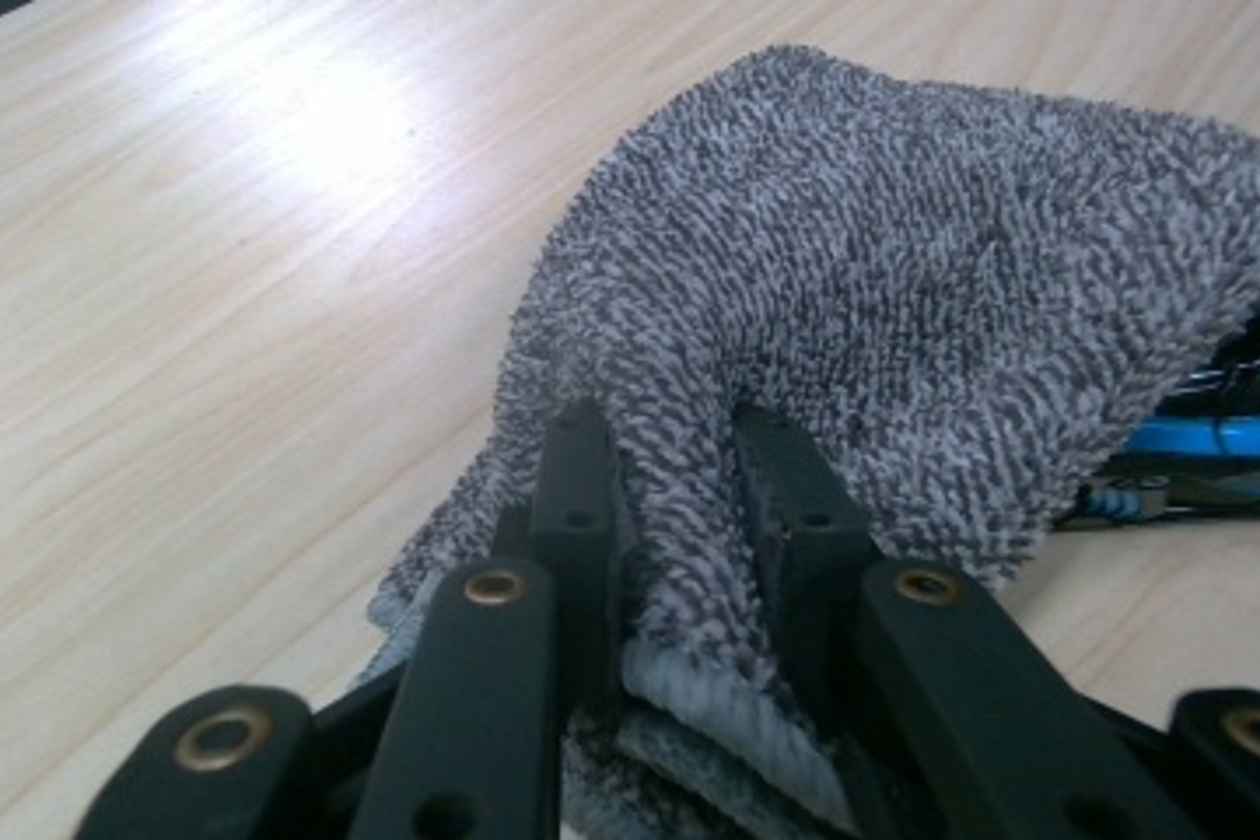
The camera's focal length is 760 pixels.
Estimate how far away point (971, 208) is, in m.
0.12
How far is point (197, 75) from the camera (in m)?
0.22
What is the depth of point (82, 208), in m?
0.20
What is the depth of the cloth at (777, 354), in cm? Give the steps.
True span ≈ 9.1 cm
Edge pixels: (585, 190), (1022, 562)
Span in pixels = √((1022 − 585)² + (562 − 190)²) = 574 px
Depth = focal length × true span ÷ span in pixels = 760 × 9.1 ÷ 574 = 12.0 cm
